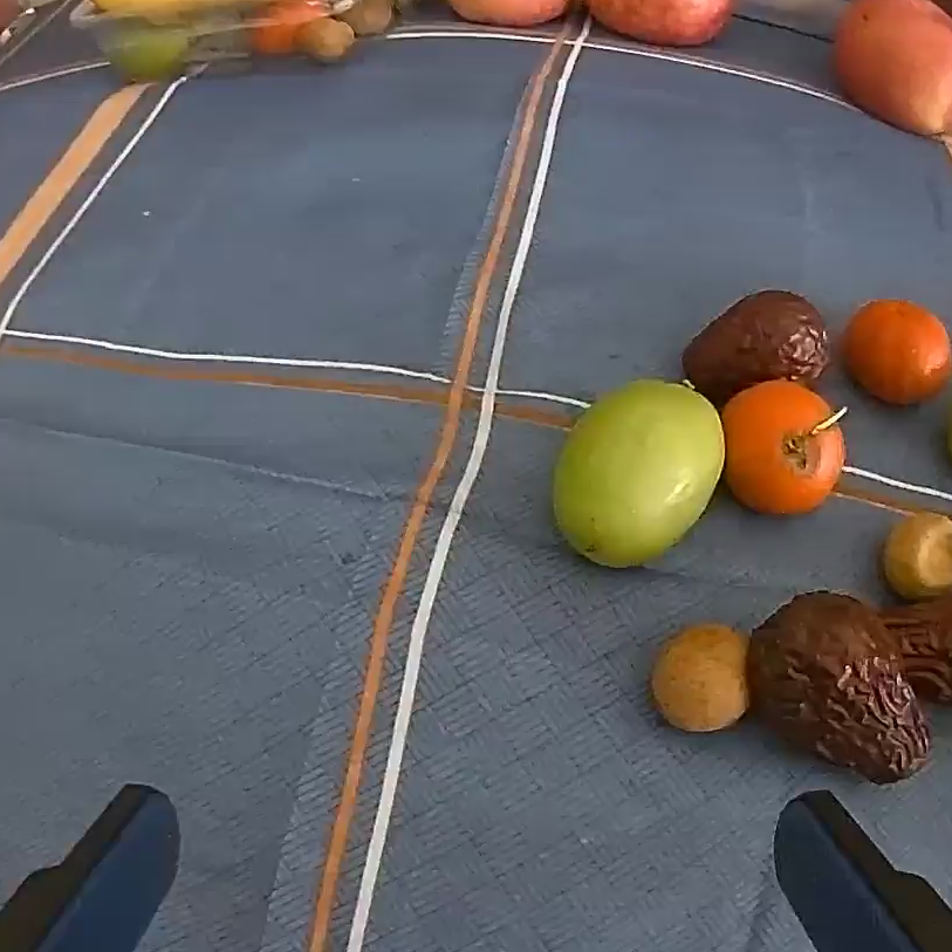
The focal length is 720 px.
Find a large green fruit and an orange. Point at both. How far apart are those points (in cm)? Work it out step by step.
Large green fruit: pixel (643, 460), depth ≈ 16.3 cm
Orange: pixel (786, 450), depth ≈ 16.9 cm
Gap in the image plane ≈ 4.0 cm
Depth gap = 16.9 − 16.3 = 0.6 cm
Total distance = √(gap in the image plane² + depth gap²) = √(4.0² + 0.6²) = 4.0 cm
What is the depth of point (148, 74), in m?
0.289
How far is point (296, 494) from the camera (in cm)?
19.9
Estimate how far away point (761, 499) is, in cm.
17.8
